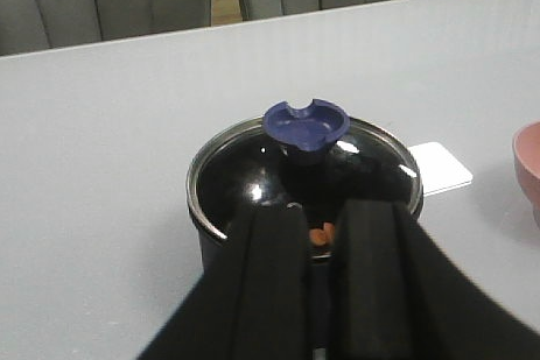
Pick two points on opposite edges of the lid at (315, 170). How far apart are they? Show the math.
Physical size: about 16.9 cm
Edges: (186, 185), (413, 160)
Size in pixels = sqrt((413 - 186)^2 + (185 - 160)^2) = 228 px
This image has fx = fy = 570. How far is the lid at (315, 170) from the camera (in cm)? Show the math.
Depth = focal length * physical size / size in pixels = 570 * 16.9 / 228 = 42.2 cm
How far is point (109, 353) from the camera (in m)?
0.393
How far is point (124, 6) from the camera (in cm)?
130.0
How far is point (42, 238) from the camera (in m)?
0.495
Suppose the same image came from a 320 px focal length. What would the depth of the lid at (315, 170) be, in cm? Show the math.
Depth = focal length * physical size / size in pixels = 320 * 16.9 / 228 = 23.7 cm
